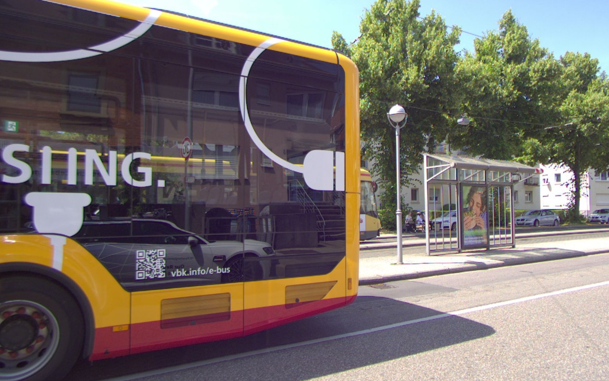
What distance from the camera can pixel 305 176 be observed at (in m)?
4.31

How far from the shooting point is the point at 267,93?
4265mm

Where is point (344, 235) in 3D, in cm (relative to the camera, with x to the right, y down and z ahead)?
(45, 49, 452)

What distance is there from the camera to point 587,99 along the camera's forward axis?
2988 cm

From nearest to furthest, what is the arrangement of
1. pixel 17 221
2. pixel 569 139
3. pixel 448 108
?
pixel 17 221
pixel 448 108
pixel 569 139

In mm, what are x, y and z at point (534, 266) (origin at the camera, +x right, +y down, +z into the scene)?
(5236, 1662, 9107)

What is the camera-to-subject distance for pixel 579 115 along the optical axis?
1207 inches

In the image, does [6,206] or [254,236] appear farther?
[254,236]

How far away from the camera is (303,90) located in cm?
440

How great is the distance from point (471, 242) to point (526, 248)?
1610 mm

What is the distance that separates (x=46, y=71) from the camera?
333 centimetres

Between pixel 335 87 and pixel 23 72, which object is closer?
pixel 23 72

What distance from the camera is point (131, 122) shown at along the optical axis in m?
3.49

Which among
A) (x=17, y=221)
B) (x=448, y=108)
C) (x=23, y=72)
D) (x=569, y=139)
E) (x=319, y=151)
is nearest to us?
(x=17, y=221)

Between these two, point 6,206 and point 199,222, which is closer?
point 6,206

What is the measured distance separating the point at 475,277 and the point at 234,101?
6.25 meters

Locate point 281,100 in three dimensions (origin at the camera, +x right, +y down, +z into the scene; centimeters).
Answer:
(-25, -93, 433)

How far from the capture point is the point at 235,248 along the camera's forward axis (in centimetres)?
386

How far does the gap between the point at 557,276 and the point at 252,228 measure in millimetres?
6877

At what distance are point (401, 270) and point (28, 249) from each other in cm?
700

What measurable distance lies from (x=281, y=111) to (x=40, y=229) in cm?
247

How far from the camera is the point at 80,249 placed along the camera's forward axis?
10.6ft

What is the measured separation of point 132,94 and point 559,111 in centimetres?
3069
